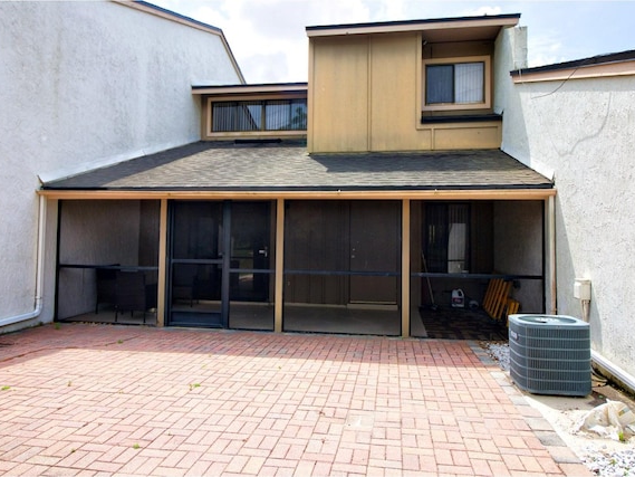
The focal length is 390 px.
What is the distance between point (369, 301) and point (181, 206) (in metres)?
4.56

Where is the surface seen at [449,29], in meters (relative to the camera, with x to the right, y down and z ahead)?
(2.84, -4.50, 8.35)

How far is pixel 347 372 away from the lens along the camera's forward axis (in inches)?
187

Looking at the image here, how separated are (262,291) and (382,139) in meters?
4.31

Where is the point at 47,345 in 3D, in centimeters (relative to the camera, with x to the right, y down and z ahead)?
(-400, 159, 587)

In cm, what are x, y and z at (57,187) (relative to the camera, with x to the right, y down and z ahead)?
(-451, -89, 687)

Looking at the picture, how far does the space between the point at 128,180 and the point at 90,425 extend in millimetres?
4865

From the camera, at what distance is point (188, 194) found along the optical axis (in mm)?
6564

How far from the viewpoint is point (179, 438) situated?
125 inches

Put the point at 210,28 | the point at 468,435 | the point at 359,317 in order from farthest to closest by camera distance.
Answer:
the point at 210,28
the point at 359,317
the point at 468,435

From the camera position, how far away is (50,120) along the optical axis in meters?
7.12

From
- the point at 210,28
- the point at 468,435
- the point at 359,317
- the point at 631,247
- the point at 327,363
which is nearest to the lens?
the point at 468,435

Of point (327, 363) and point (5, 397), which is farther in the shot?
point (327, 363)

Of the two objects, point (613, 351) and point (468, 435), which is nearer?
point (468, 435)

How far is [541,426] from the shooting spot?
11.0 ft

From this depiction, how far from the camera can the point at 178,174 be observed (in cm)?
749

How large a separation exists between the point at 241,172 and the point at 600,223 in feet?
18.7

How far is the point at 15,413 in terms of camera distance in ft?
11.9

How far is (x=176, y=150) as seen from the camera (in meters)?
10.4

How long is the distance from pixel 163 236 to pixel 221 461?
5.00 metres

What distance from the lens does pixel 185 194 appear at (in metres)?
6.56

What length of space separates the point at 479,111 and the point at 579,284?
5.44 metres

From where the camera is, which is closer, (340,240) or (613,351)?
(613,351)
